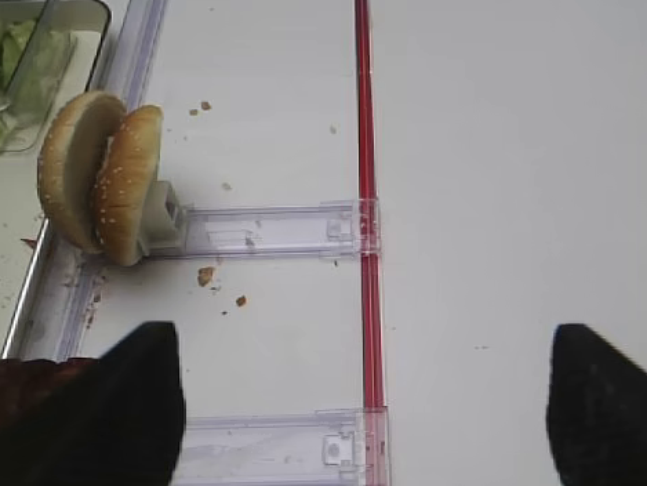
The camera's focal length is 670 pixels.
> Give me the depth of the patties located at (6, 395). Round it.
It's about 31 centimeters away.
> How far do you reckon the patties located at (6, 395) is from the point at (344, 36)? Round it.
Best guess: 33 centimeters.
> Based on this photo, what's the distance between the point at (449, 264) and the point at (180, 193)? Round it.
About 17 centimeters, straight-line.
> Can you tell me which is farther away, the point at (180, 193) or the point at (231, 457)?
The point at (180, 193) is the more distant one.
